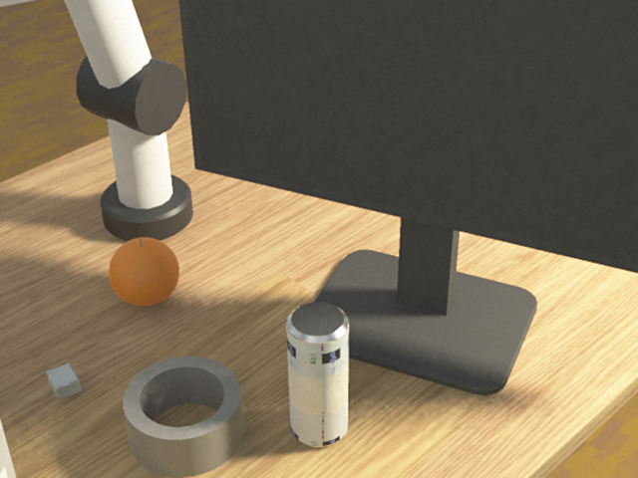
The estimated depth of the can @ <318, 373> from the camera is 873mm.
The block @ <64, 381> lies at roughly 981mm from the camera.
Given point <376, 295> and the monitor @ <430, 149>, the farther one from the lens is point <376, 295>.
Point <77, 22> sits 1035mm from the camera.
